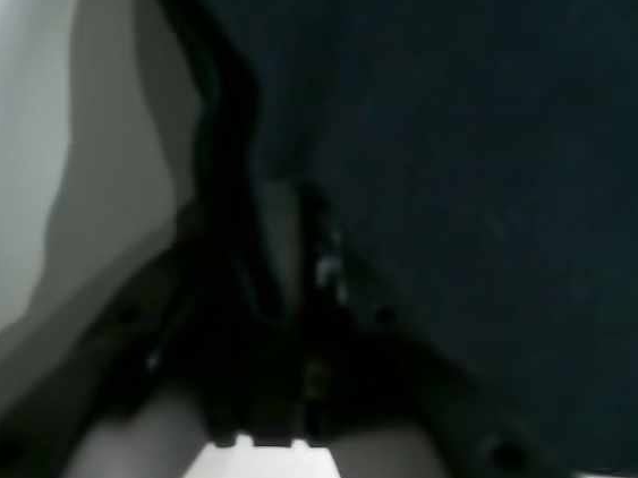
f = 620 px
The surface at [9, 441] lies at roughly 0.062 m from the camera.
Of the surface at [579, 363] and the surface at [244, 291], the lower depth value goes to the surface at [244, 291].
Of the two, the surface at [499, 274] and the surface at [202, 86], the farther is the surface at [499, 274].
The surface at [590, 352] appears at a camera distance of 0.152 m.
